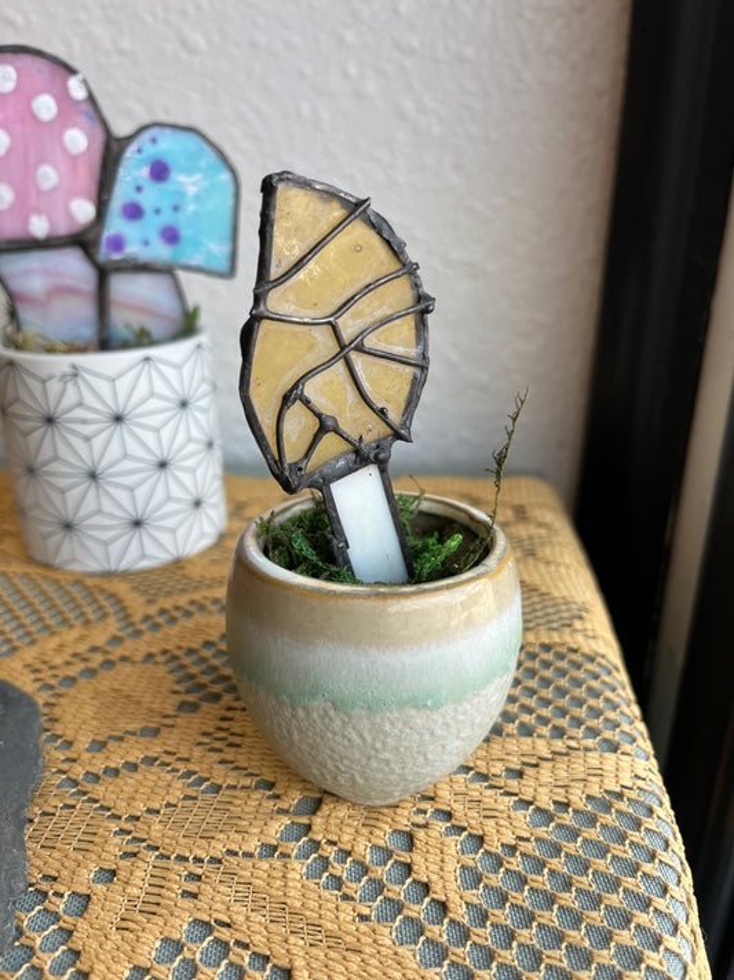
A gripper closing on the stained glass garden stake at (336,363) needs an opening of about 4.2 centimeters.
Width-wise, the ceramic pot at (373,665) comes in at 6.8 centimeters.
Relative to the camera, the ceramic pot at (373,665) sits at a depth of 22.4 centimeters.
